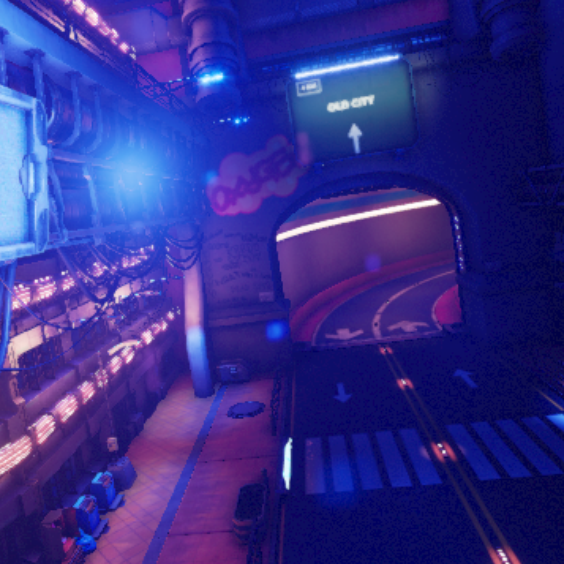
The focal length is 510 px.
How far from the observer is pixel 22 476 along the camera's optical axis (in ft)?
54.1

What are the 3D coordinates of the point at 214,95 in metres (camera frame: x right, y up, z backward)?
(-3.90, 10.61, -27.60)

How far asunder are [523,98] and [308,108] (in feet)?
42.5

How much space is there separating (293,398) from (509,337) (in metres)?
14.4

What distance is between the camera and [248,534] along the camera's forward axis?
1706cm

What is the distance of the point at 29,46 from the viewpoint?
411 inches

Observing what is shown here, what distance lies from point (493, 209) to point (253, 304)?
16.2 metres

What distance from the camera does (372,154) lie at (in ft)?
103

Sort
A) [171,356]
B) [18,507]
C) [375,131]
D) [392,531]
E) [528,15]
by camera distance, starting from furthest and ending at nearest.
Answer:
[171,356] > [375,131] > [528,15] > [392,531] > [18,507]

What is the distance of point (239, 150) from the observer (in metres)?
32.3

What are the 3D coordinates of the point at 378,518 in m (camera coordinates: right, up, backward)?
(3.15, -7.89, -18.09)

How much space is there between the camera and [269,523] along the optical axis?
59.5 ft

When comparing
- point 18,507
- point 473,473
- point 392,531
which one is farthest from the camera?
point 473,473

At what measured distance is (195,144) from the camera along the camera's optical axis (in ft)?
94.7

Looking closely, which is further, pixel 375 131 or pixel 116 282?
pixel 375 131

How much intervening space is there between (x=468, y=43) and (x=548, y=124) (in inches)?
268

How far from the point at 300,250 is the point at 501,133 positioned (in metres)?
23.1

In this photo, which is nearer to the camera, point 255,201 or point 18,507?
point 18,507

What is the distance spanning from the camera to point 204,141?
1197 inches

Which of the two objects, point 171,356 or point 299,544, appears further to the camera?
point 171,356

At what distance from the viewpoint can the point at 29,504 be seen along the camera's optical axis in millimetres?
16159

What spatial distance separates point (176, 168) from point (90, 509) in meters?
15.2

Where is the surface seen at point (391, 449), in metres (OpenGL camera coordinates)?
(4.50, -6.99, -22.57)
